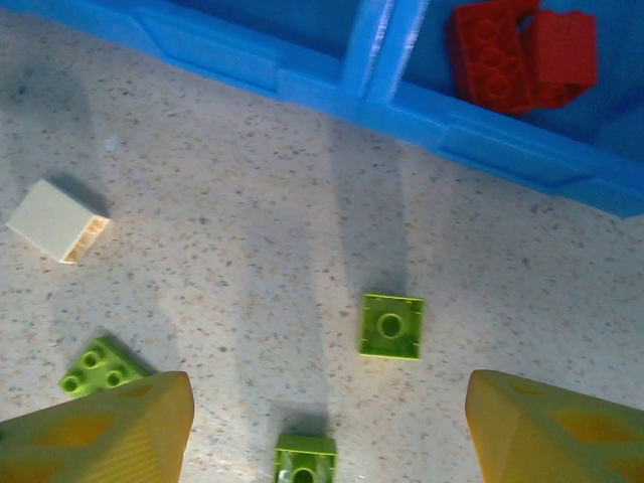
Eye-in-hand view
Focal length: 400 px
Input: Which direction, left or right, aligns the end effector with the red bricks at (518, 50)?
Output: Right
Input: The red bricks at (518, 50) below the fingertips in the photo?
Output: No
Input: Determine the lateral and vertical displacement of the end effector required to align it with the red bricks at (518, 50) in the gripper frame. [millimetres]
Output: Right 104 mm, up 73 mm
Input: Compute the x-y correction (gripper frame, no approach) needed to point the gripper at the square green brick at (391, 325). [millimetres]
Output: Right 34 mm, down 56 mm
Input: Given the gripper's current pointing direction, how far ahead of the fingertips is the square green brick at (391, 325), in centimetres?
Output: 9.8 cm
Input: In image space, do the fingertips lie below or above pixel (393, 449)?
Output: Above
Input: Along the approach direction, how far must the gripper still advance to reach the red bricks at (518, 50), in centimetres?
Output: 17.0 cm
